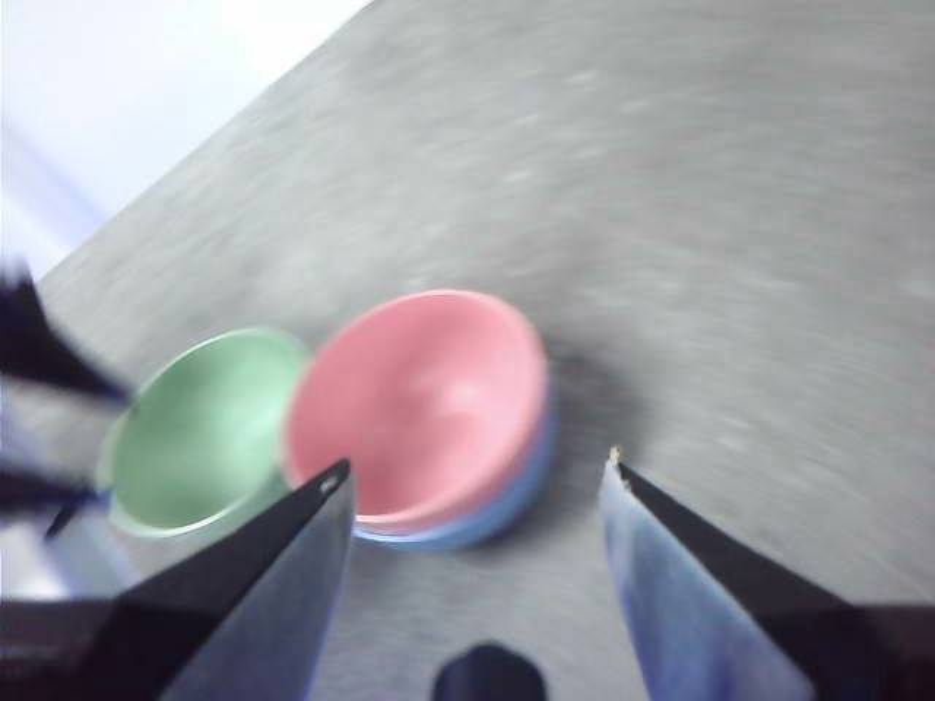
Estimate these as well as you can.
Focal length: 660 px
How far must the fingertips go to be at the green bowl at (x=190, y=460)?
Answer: 15 in
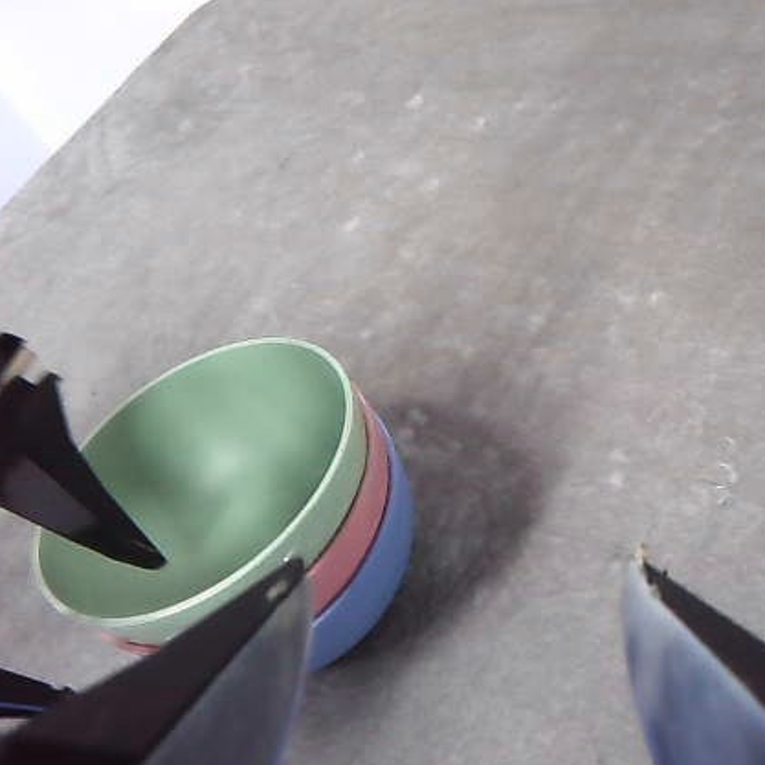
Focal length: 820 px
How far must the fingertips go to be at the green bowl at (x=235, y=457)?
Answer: 12 in
